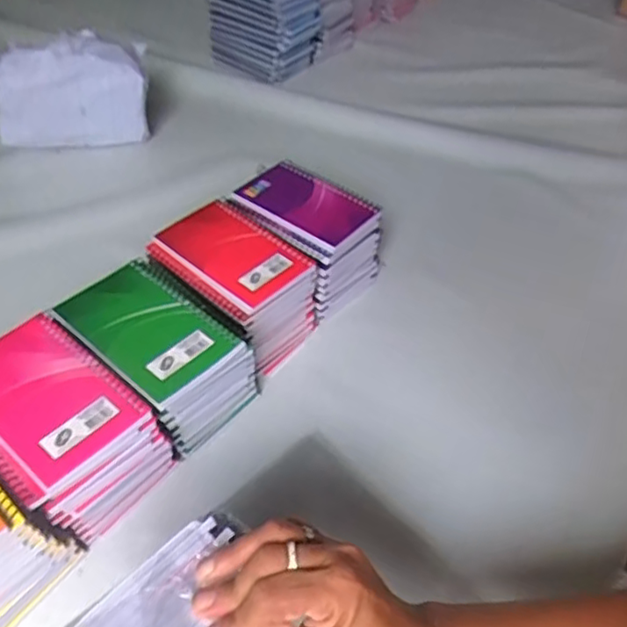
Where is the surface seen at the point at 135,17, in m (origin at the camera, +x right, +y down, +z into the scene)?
(-0.309, -0.515, 1.083)

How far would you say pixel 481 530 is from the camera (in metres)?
0.496

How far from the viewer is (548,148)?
862 mm

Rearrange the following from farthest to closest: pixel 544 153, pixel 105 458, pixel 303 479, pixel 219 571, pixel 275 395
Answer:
pixel 544 153 > pixel 275 395 > pixel 303 479 > pixel 105 458 > pixel 219 571

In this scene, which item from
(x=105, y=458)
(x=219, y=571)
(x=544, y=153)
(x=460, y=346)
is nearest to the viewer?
(x=219, y=571)

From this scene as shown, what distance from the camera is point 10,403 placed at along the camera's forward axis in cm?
42.1

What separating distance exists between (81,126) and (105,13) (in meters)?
0.449

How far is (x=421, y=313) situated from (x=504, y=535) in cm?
25.4

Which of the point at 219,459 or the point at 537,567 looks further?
the point at 219,459

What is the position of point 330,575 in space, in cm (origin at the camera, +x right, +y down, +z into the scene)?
(0.8, 12.6, 30.0)

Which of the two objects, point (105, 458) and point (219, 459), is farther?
point (219, 459)

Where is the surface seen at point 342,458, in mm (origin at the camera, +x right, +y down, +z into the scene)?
(24, 122, 525)

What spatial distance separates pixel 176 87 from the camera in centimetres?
87.8

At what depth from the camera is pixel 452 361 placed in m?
0.651

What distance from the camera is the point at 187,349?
18.07 inches

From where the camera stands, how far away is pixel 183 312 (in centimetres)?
48.3

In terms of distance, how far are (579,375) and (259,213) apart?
352mm

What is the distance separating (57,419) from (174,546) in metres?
0.136

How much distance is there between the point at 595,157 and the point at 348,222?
1.411 ft

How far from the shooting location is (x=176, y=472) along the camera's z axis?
20.09 inches

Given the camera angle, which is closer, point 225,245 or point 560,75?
point 225,245

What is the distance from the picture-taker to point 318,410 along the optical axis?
21.96 inches

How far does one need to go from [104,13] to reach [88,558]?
0.984m
